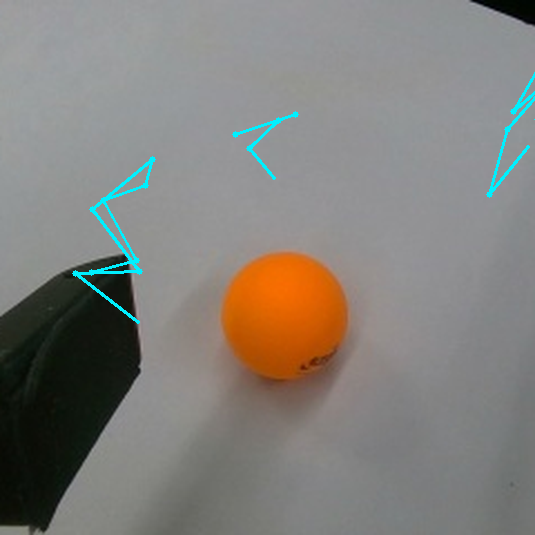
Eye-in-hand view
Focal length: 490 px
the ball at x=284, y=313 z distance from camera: 0.139 m
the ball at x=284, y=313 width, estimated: 0.038 m
